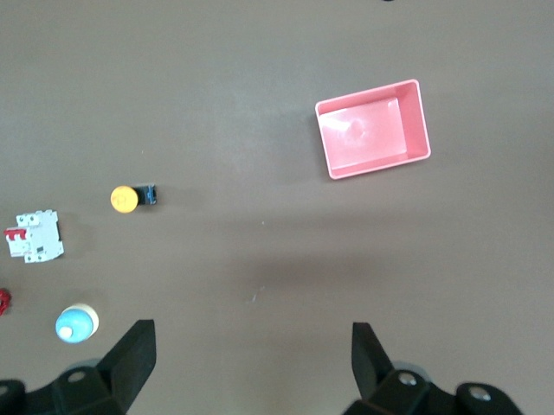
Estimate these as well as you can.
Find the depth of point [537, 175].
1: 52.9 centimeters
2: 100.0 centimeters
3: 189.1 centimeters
1
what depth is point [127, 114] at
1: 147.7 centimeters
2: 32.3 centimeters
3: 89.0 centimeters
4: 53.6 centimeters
4
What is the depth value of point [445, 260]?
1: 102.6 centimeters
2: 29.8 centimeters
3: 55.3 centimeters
3
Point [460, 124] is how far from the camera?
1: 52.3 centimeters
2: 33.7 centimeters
1
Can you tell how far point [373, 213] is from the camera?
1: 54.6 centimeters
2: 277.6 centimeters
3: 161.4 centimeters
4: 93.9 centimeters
1
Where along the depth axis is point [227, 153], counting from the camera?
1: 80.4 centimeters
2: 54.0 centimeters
2
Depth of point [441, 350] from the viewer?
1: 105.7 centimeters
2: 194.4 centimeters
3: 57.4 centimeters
3
